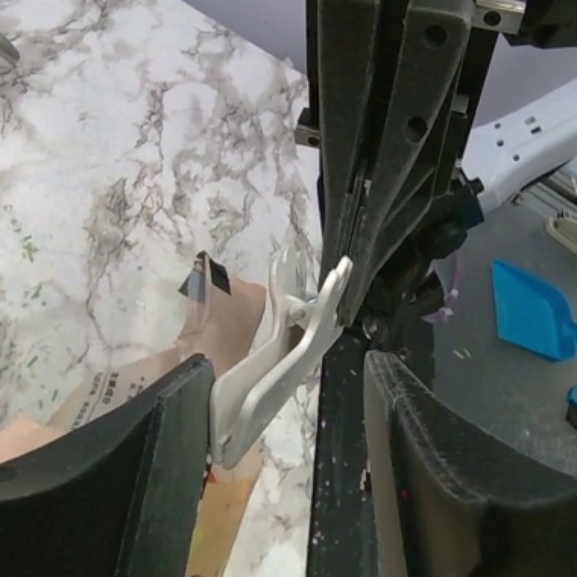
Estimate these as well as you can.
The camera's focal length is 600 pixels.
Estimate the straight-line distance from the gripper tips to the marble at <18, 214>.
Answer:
35.6 centimetres
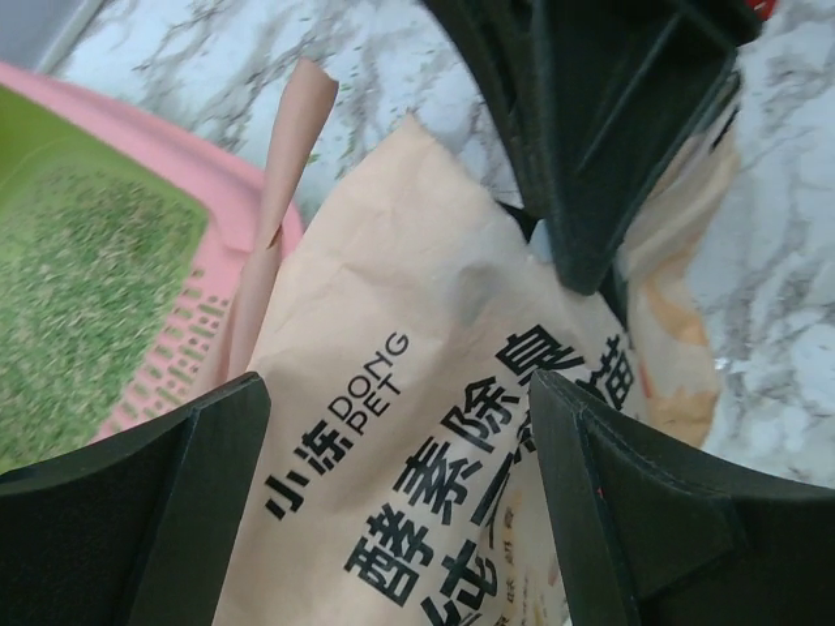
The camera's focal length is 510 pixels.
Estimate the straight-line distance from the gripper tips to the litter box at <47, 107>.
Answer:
27.9 centimetres
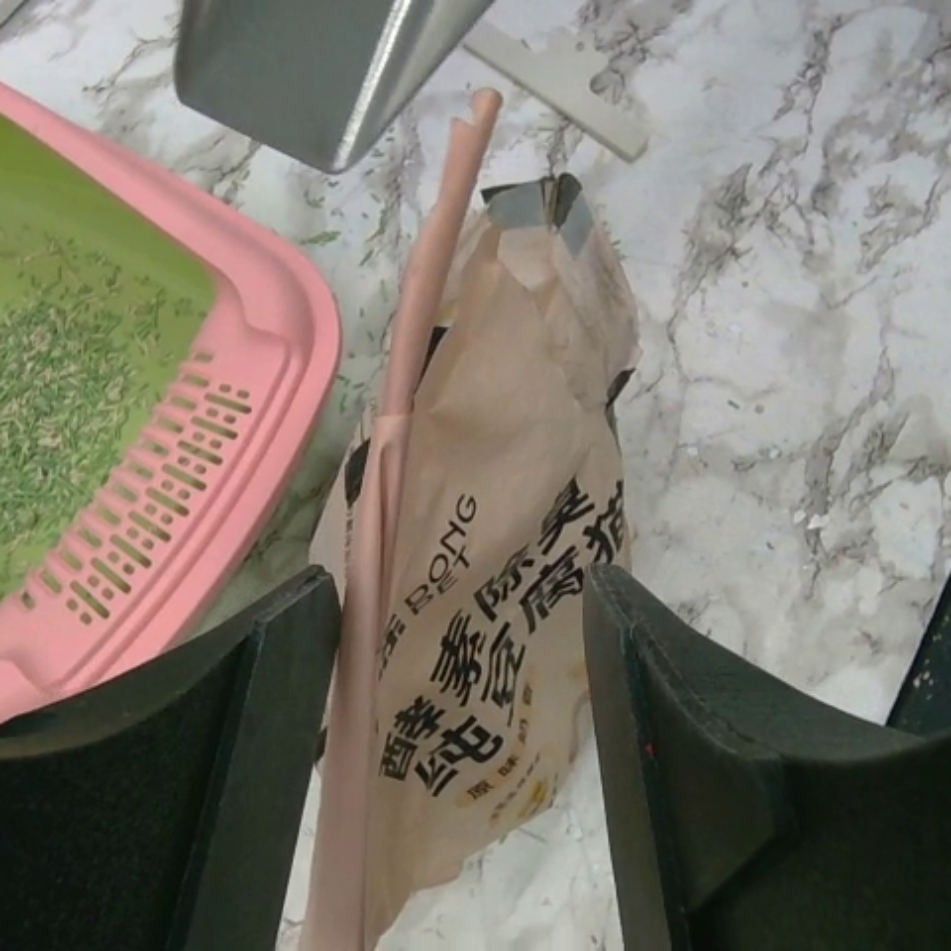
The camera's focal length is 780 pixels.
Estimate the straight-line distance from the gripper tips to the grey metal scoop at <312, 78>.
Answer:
15.4 centimetres
